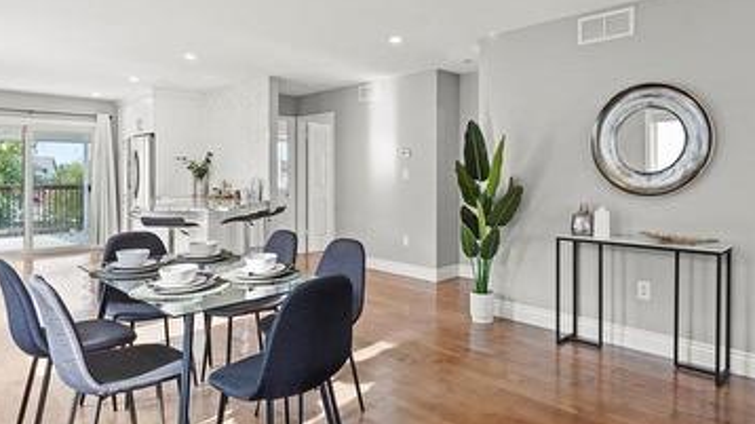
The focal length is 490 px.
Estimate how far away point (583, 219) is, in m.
3.650
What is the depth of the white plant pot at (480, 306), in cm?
420.7
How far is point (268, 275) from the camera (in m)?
2.303
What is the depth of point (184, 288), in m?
2.066
